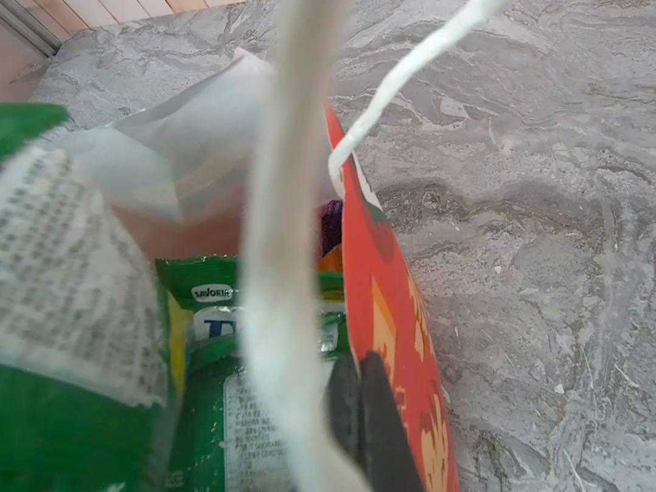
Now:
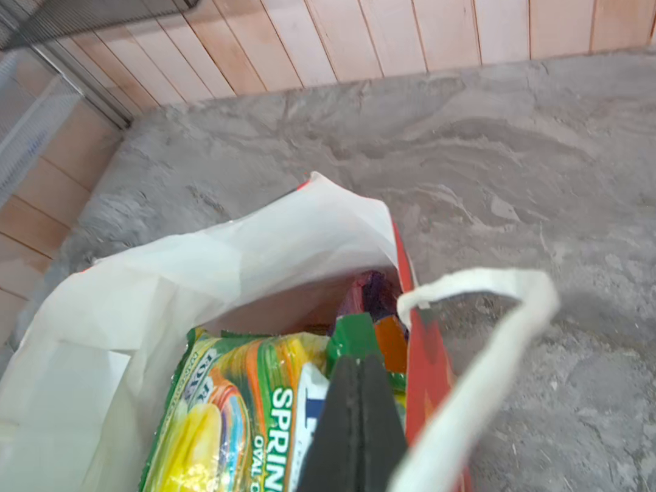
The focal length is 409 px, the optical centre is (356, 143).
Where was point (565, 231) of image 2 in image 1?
[514, 124]
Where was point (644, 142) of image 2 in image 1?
[596, 35]
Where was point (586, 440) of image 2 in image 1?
[527, 317]
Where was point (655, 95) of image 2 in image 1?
out of view
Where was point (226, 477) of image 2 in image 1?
moved
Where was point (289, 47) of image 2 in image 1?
out of view
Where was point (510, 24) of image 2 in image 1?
out of view
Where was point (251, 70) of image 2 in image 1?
out of view
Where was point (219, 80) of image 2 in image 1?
out of view
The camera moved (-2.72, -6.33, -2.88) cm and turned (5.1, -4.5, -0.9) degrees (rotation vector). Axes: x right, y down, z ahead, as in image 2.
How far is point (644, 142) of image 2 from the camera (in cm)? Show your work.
In image 1: (596, 35)
Lens distortion: small, but non-square pixels can throw off triangulation
Estimated depth ≈ 44.0 cm
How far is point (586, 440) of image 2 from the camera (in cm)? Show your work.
In image 1: (527, 317)
Lens distortion: small, but non-square pixels can throw off triangulation
Estimated depth ≈ 32.0 cm
